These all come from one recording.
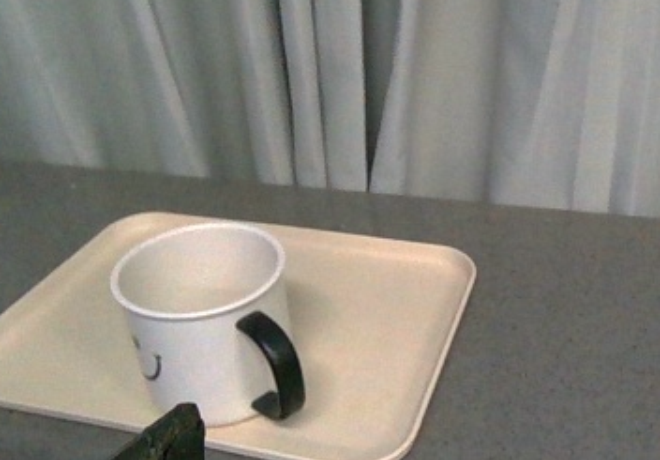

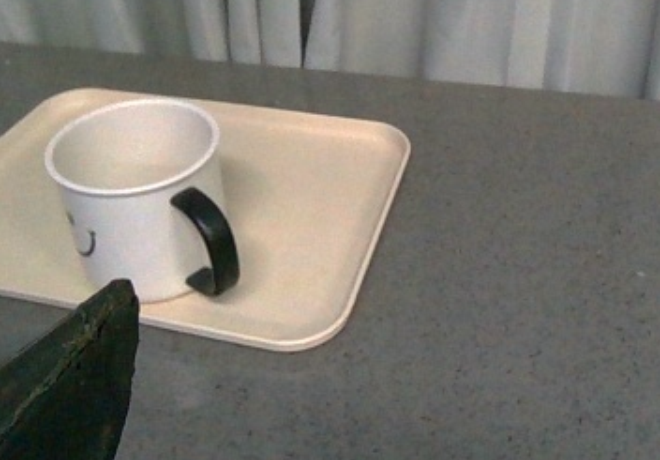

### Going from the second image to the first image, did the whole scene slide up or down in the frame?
down

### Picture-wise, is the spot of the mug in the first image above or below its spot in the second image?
below

